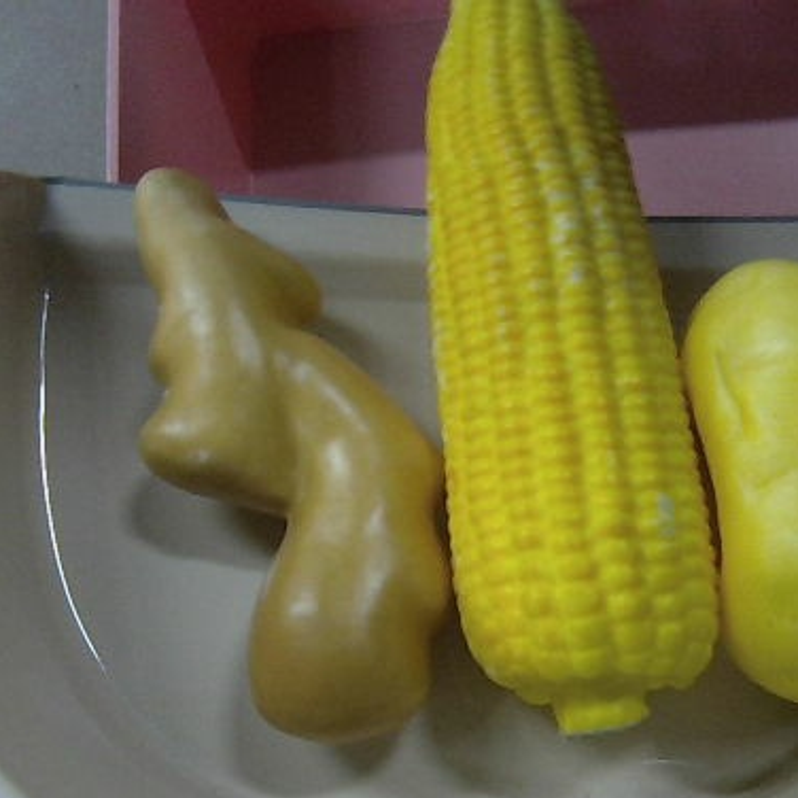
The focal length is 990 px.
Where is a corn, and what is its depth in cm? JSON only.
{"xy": [576, 499], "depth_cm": 17.5}
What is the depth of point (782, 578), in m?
0.172
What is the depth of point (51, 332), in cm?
22.8
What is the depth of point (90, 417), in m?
0.224
